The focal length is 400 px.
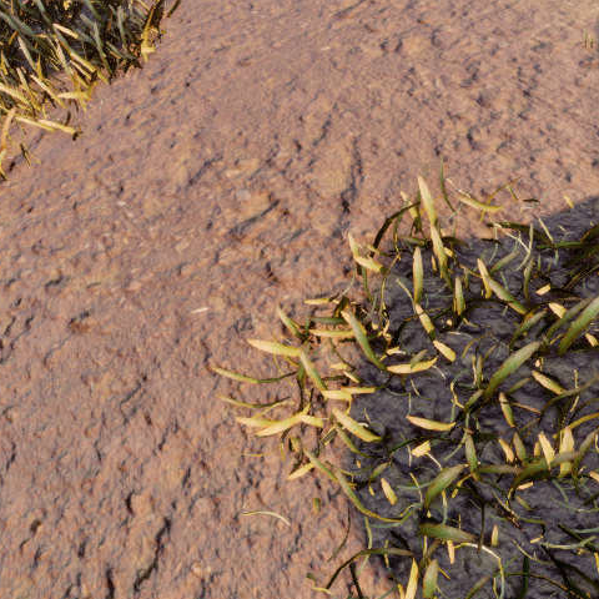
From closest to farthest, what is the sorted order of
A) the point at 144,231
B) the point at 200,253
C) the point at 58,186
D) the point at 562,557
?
the point at 562,557, the point at 200,253, the point at 144,231, the point at 58,186

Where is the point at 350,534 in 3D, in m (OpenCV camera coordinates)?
(0.38, 1.75, 2.93)

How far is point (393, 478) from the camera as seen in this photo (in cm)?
309

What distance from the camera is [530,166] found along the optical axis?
4.59m

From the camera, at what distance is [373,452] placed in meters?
3.21

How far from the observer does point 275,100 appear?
599 centimetres

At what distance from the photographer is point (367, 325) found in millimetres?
3577

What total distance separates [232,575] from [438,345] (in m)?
2.29

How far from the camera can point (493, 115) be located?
512cm

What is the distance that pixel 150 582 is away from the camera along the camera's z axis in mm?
2986

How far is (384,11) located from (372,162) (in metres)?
3.76

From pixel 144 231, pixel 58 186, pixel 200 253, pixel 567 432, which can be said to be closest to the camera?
pixel 567 432

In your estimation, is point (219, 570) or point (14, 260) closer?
point (219, 570)

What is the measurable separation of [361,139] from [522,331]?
3.28 m

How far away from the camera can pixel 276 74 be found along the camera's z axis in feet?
20.9

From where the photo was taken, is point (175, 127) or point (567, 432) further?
point (175, 127)

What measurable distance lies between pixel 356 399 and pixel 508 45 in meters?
5.72

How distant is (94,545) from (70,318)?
2277 millimetres

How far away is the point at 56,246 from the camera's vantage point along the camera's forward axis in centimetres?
493

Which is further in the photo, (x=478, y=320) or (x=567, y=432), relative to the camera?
(x=478, y=320)

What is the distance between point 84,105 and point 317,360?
5796mm

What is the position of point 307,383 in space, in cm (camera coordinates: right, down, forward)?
(7, 77, 358)

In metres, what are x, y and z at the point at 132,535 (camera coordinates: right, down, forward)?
(-1.34, 1.90, 3.17)
